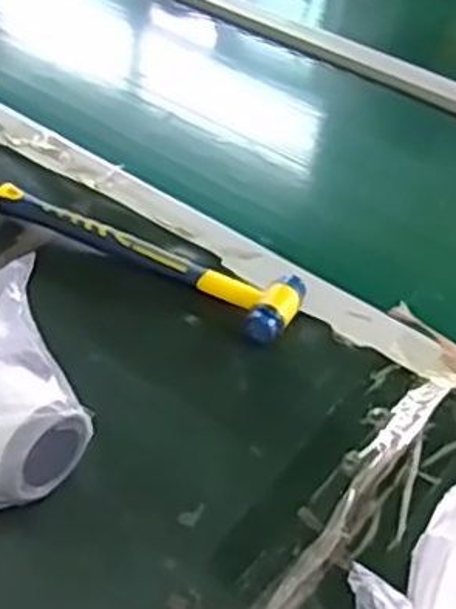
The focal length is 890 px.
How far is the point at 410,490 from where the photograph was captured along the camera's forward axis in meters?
0.510

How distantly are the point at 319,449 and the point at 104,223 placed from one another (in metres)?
0.237

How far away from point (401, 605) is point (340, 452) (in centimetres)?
14.0

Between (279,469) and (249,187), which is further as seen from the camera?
(249,187)

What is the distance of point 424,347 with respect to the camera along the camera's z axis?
0.607 meters

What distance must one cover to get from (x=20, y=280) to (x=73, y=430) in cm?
9.0

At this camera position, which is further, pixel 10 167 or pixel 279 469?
pixel 10 167

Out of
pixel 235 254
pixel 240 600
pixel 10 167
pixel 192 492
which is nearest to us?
pixel 240 600

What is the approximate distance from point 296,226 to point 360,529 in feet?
0.913

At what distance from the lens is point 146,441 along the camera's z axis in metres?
0.539

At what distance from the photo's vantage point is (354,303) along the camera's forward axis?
63.2cm

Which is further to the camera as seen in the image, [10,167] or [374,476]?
[10,167]

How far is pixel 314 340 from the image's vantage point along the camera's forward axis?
0.601 m

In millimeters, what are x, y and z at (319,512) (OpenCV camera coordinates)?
(51, 116, 507)

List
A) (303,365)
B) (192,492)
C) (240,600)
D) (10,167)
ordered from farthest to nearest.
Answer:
(10,167), (303,365), (192,492), (240,600)

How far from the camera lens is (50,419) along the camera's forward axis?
471mm

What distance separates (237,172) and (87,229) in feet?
0.535

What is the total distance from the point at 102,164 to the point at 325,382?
0.287 meters

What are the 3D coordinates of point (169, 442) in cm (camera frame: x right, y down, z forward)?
(-3.6, 8.3, 54.0)

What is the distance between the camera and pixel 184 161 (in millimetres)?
761

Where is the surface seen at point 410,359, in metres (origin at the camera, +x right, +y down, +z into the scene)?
(0.121, 0.036, 0.597)

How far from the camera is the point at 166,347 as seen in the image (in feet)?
1.933

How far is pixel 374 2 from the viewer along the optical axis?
5.729 ft
